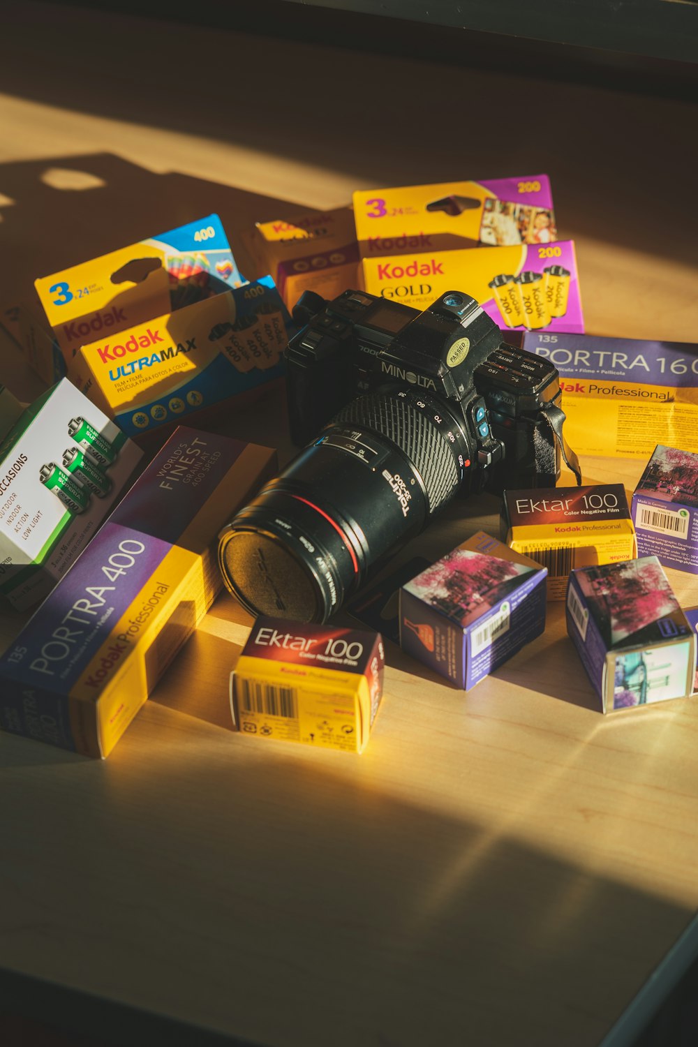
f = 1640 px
> please estimate depth for the black camera at (388, 442)
Give it in centimeters.
About 68.5 centimeters
> what's the real distance the purple film box at (473, 611) to the black camera at (388, 442)
Give it in centimeters.
About 8.6 centimeters
> What is the depth value of pixel (331, 803), in centimeters?
About 62.2 centimeters
> Is the camera lens out past 100 centimeters from the camera? Return a boolean.
False
> Which of pixel (12, 246) and the purple film box at (473, 611) is at the greater distance from the camera?
Pixel (12, 246)
> what depth is pixel (653, 731) at
Give it in centimeters.
About 64.1 centimeters
> how far between pixel (653, 731) and the camera lens at (345, 506)
Give it in centimeters.
About 15.1 centimeters
